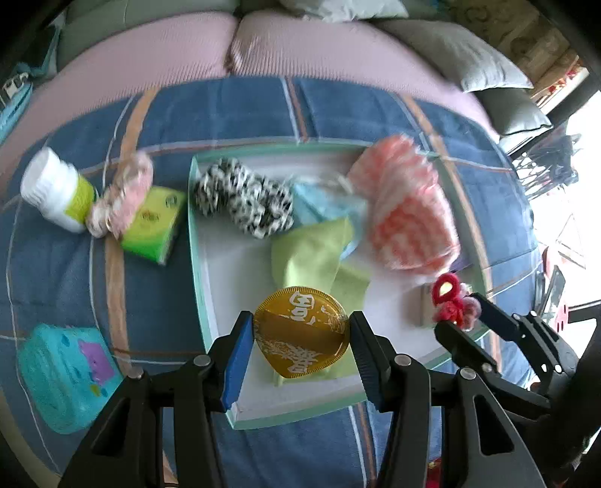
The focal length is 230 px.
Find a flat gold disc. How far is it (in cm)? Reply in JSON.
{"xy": [300, 332], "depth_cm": 11.0}
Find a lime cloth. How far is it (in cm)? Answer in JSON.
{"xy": [312, 255], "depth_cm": 17.3}
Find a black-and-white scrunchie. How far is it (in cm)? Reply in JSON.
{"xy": [244, 201], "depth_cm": 15.8}
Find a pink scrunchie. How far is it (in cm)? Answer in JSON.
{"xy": [124, 197], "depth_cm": 15.4}
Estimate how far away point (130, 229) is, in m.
0.161
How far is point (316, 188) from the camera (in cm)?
20.0
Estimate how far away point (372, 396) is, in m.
0.073
